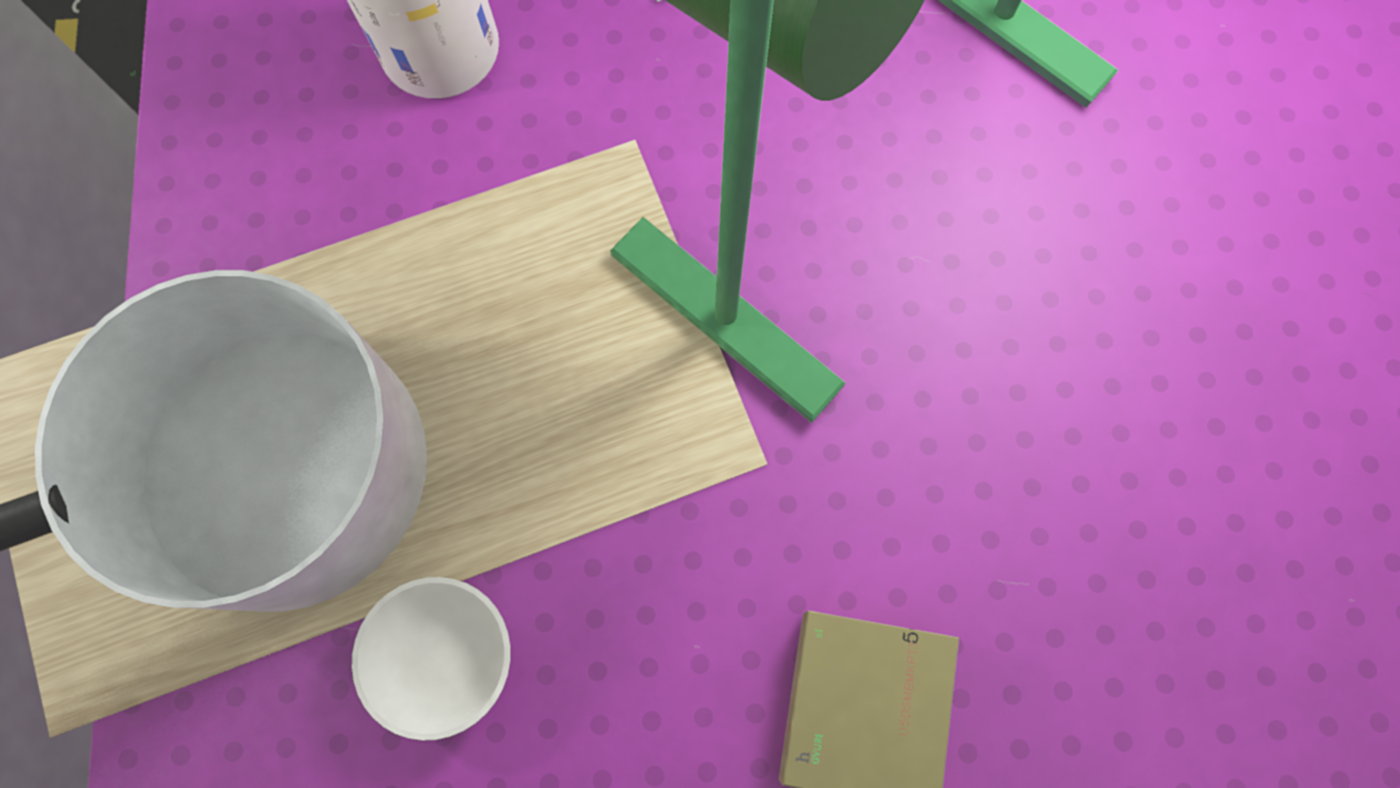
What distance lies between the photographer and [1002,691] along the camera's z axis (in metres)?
0.57

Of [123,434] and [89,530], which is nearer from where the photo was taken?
[89,530]

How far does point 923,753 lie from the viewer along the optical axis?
533 millimetres

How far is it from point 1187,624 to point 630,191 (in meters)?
0.41

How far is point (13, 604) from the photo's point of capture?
103.5 cm

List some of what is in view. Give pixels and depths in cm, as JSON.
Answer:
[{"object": "box", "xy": [868, 706], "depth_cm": 53.9}, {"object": "bowl", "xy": [431, 658], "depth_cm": 56.6}]

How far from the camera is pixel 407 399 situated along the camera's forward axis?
0.58 m

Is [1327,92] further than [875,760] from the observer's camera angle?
Yes

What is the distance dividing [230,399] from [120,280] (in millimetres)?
820

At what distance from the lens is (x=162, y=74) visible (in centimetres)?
66.4

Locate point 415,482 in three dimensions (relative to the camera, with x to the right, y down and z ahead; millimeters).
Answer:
(-160, 50, 576)

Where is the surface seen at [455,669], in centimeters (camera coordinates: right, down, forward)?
(-13.5, 15.2, 56.5)

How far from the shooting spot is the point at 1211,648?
57.5 centimetres

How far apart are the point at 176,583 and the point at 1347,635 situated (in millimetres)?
647

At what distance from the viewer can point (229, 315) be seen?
0.57 m

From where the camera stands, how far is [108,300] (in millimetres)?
1246

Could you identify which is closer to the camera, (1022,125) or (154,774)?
(154,774)

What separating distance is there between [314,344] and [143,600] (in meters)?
0.18
